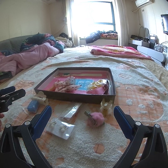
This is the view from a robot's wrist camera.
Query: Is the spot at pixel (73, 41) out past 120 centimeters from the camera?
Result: Yes
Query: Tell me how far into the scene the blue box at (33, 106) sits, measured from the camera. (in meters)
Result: About 0.209 meters
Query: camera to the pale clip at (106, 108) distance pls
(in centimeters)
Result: About 19.5 centimeters
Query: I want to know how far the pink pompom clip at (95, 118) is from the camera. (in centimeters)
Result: About 16.4 centimeters
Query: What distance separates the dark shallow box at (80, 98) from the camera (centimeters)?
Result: About 24.2 centimeters
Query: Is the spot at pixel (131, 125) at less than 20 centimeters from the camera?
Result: Yes
